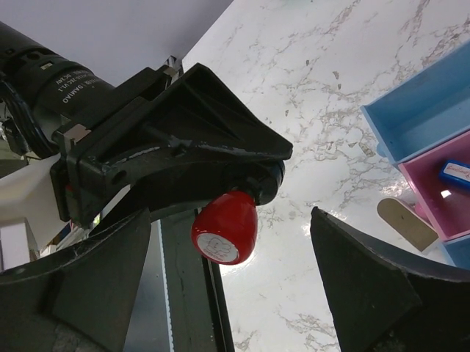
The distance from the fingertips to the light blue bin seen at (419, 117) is 11.4 inches.
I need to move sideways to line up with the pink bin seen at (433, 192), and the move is 7.9 inches right.
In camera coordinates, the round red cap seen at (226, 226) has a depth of 5.7 inches.
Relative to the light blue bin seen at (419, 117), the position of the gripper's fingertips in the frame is lower.
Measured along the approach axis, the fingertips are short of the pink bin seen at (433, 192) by 3.5 inches.
